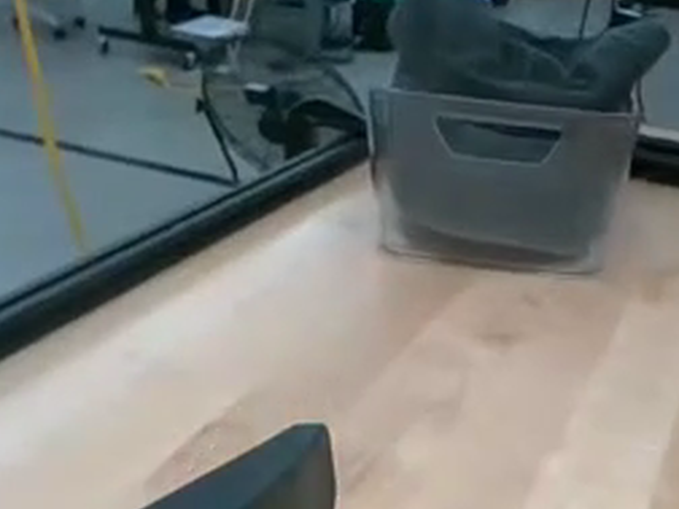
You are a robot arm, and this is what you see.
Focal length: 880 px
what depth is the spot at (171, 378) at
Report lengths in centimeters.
42.8 cm
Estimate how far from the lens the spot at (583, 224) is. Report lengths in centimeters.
52.0 cm
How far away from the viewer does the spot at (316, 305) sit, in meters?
0.497 m
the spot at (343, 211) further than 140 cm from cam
no
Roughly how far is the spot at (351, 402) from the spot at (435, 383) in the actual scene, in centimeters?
4.3 cm
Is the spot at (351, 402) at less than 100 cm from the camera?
yes
